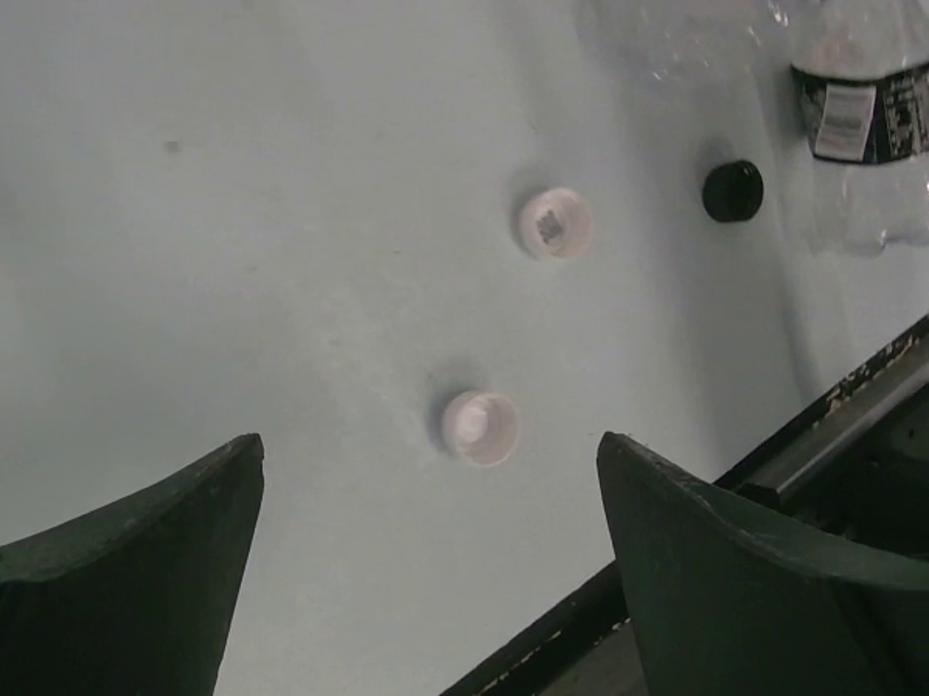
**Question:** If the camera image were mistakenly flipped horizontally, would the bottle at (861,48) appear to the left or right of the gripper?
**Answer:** left

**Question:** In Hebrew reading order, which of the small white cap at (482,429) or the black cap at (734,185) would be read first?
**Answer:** the black cap

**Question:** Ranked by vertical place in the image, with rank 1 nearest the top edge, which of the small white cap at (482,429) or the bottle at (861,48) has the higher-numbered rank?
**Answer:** the small white cap

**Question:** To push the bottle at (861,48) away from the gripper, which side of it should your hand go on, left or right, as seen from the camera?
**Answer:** left

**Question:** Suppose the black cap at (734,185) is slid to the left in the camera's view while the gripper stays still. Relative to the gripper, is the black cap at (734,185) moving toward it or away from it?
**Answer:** toward it

